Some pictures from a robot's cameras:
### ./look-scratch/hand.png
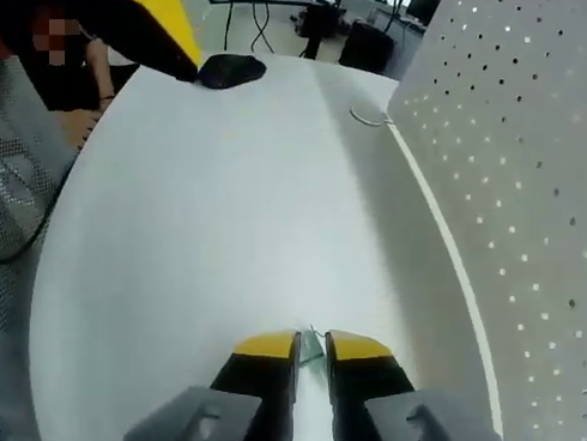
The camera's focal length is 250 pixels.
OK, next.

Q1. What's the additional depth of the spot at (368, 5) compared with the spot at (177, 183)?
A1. 285.4 centimeters.

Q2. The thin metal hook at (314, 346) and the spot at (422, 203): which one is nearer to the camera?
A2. The thin metal hook at (314, 346).

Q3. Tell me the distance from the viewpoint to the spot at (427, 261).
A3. 20.7 centimeters.

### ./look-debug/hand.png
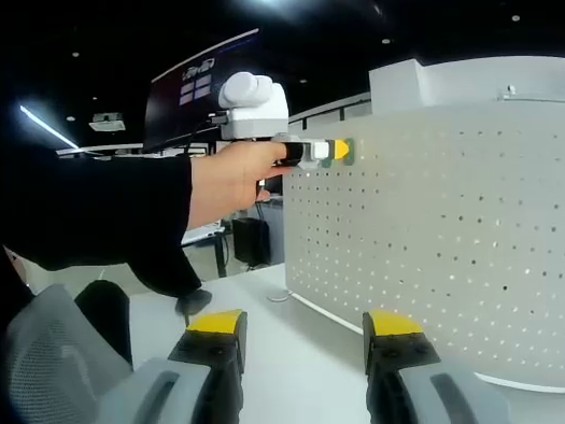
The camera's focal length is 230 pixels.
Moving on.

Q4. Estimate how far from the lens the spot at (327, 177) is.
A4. 39.2 centimeters.

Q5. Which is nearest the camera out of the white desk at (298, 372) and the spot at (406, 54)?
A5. The white desk at (298, 372).

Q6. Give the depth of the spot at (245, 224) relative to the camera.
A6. 262.4 centimeters.

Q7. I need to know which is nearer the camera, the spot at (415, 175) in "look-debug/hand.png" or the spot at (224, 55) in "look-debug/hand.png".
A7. The spot at (415, 175) in "look-debug/hand.png".

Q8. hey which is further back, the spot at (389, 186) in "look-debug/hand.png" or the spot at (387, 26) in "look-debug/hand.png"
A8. The spot at (387, 26) in "look-debug/hand.png".

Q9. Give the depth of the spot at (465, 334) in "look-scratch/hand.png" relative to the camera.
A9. 17.0 centimeters.

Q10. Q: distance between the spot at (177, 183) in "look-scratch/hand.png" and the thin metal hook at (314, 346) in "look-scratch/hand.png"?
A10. 16.6 centimeters.

